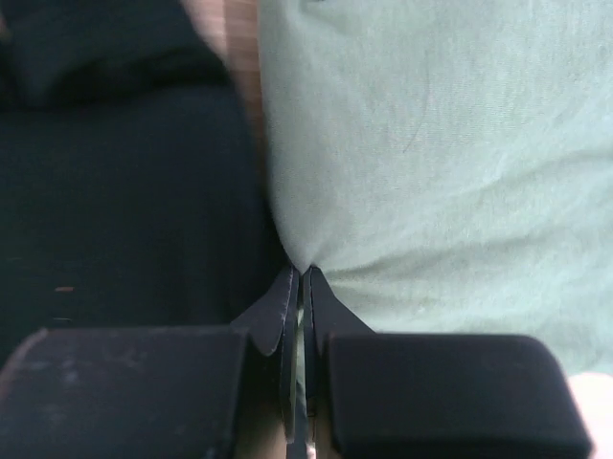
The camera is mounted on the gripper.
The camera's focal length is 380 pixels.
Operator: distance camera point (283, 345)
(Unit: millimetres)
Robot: ~71 mm
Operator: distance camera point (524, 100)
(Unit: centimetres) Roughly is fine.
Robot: ~15 cm
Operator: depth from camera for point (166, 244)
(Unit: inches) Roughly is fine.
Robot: ~5 in
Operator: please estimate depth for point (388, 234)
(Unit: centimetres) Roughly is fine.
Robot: ~15 cm
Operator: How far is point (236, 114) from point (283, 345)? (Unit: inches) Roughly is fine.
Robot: ~3 in
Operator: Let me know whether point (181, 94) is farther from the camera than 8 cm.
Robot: yes
